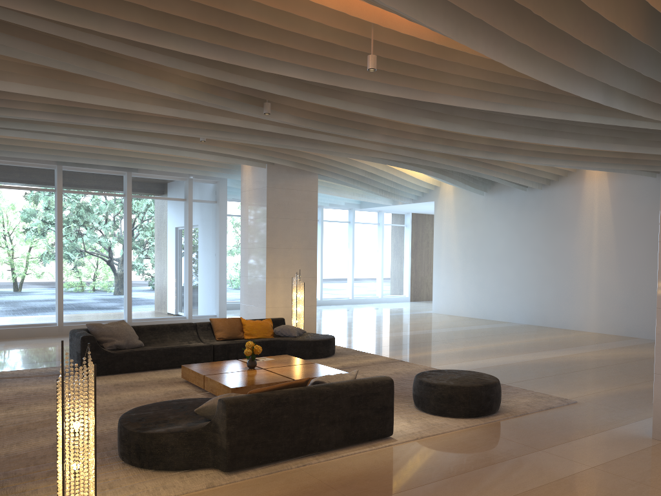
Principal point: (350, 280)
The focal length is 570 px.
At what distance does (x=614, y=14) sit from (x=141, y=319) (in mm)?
11103

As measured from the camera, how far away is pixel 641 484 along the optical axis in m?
4.34

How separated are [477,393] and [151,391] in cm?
393

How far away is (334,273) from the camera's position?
20.8 m

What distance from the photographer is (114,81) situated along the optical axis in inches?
238

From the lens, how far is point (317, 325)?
47.0 ft

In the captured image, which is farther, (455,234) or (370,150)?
(455,234)

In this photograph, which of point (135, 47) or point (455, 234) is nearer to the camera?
point (135, 47)

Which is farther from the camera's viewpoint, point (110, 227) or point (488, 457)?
point (110, 227)

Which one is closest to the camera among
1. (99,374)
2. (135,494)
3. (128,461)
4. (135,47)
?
(135,494)

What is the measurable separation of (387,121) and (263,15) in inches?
152

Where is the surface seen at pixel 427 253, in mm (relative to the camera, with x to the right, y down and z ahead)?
(3089, -1111, 23065)

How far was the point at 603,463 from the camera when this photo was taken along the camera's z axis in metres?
4.78

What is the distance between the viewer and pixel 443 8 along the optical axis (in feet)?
15.1

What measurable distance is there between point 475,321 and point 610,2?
11.3 metres

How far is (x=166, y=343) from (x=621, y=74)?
7.16 m

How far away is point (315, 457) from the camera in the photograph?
478 centimetres

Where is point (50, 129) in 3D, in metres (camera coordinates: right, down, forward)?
(-4.47, -2.26, 8.53)

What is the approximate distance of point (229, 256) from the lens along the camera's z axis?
18360 mm

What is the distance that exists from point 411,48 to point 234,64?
1845 mm

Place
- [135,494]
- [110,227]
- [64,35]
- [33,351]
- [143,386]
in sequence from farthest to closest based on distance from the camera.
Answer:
[110,227], [33,351], [143,386], [64,35], [135,494]

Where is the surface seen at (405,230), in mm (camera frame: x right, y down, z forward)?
(2164, -1984, 22638)

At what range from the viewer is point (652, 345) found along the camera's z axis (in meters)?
11.6
